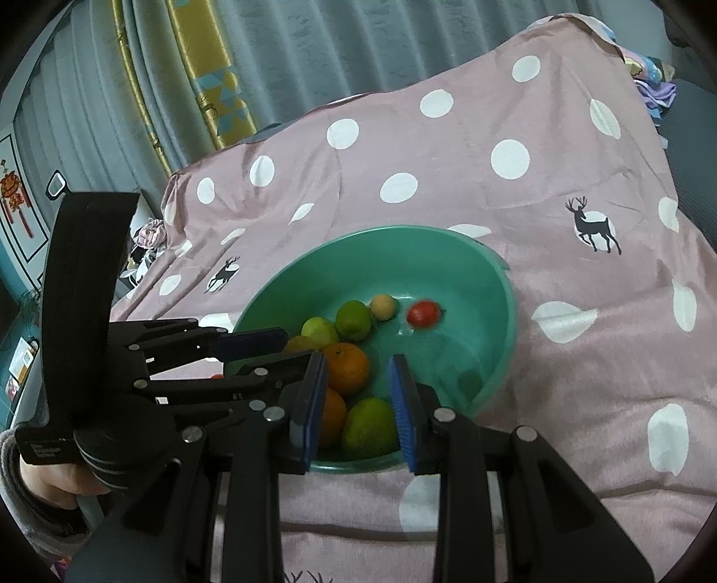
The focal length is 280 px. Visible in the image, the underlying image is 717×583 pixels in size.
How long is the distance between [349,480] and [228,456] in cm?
13.3

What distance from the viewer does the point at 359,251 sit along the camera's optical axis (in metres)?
0.260

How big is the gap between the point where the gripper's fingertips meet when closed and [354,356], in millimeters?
77

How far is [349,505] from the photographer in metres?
0.145

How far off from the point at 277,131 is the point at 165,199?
395 millimetres

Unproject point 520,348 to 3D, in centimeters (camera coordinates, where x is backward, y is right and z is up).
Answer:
(-19.4, 13.2, -4.5)

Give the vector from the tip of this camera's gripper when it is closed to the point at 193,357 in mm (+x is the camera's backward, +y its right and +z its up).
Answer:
(-13, -103, -3)

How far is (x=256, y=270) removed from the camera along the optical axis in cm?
42.5

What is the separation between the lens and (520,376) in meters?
0.180

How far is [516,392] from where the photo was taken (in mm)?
172

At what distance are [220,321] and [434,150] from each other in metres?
0.437

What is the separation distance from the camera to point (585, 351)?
170mm

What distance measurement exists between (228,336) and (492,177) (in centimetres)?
42.8

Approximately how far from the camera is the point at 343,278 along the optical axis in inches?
10.70

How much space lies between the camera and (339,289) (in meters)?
0.276

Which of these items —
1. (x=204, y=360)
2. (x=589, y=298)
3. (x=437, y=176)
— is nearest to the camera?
(x=589, y=298)

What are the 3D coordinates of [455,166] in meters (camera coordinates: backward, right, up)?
(-0.413, 0.162, 0.216)

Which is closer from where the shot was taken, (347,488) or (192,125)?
(347,488)

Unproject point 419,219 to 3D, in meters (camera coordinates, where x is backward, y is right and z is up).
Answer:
(-0.390, 0.088, 0.110)

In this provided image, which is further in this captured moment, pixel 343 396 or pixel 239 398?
pixel 343 396

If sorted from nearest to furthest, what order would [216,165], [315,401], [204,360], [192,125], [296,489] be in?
[315,401]
[296,489]
[204,360]
[216,165]
[192,125]

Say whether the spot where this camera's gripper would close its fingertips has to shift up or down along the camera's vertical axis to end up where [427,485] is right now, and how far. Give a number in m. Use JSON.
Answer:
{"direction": "down", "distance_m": 0.089}

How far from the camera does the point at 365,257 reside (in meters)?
0.262

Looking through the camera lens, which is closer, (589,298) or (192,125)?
(589,298)

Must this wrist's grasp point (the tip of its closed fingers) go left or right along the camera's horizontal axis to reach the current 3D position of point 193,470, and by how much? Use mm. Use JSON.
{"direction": "left", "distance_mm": 44}

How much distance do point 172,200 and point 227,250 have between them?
310mm

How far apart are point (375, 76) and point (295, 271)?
0.879 metres
